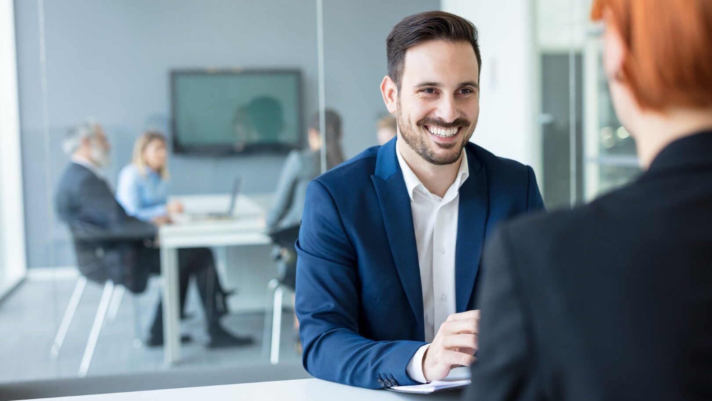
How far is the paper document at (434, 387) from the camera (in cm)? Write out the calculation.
Endpoints: (389, 390), (469, 379)
Actual span: about 14.8 cm
Apparent span = sqrt((469 - 389)^2 + (390 - 379)^2) = 81 px
Focal length: about 650 px
Depth = focal length * actual span / apparent span = 650 * 14.8 / 81 = 118.8 cm
